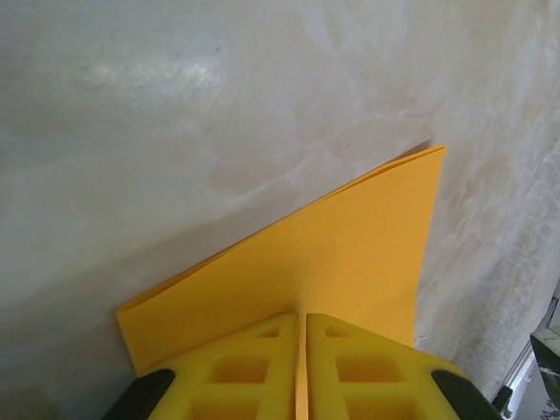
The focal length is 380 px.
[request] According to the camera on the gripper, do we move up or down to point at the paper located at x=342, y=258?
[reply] up
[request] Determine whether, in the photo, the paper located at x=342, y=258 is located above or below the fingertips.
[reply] above
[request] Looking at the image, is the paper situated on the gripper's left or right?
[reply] right
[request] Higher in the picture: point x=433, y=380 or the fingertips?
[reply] the fingertips
